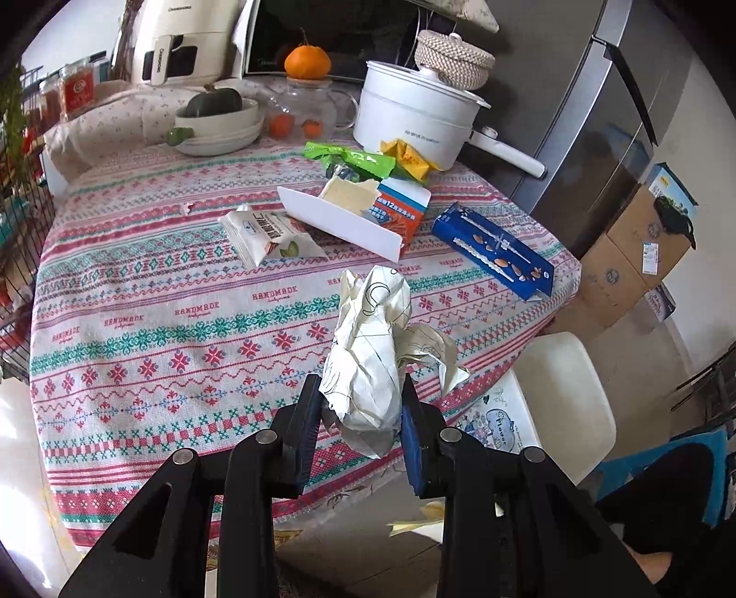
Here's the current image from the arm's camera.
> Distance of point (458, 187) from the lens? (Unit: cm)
48.7 centimetres
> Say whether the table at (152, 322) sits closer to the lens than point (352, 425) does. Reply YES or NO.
NO
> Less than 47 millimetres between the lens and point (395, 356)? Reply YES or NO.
NO
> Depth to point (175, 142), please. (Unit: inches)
11.6 inches
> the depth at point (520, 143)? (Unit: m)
0.545 metres
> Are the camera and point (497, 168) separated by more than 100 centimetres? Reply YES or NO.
NO
